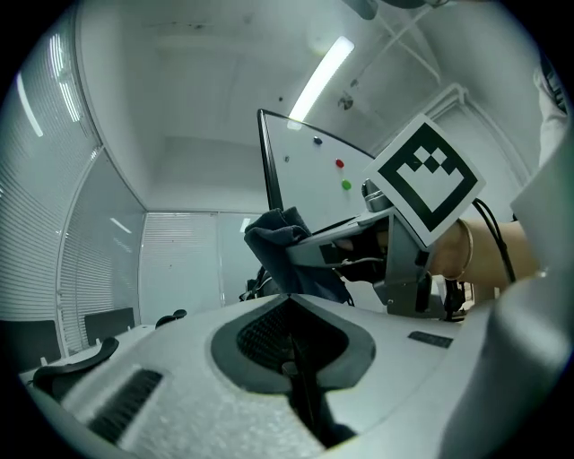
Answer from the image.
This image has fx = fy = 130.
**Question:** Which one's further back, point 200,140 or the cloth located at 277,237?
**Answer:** Point 200,140

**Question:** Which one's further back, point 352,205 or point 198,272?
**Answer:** Point 198,272

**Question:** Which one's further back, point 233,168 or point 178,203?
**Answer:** Point 233,168

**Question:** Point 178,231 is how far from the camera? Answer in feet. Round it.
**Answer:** 5 feet

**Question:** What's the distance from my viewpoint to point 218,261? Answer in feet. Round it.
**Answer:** 6 feet

